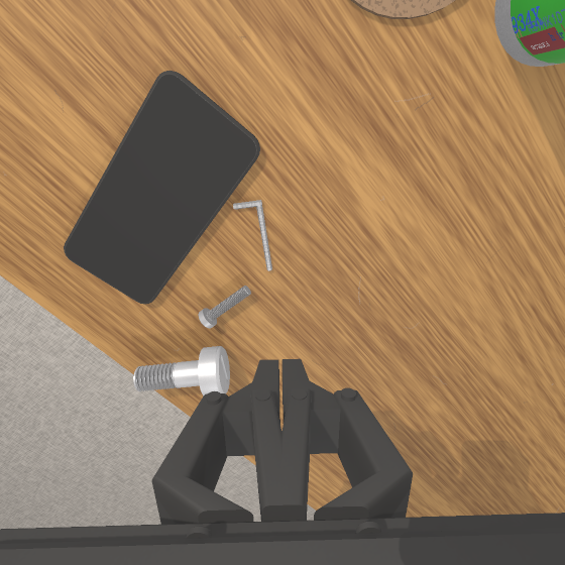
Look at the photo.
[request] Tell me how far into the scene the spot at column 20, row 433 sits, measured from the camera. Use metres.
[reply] Roughly 1.550 metres.
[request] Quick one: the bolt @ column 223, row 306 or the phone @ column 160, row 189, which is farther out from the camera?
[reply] The bolt sits farther back.
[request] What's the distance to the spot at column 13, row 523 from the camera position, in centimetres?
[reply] That's 183.8 centimetres.
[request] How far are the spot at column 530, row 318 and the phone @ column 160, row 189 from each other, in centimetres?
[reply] Roughly 28.6 centimetres.
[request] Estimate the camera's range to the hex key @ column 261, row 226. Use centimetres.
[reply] About 23.8 centimetres.
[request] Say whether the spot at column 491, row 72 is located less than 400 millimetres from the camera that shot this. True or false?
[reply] true
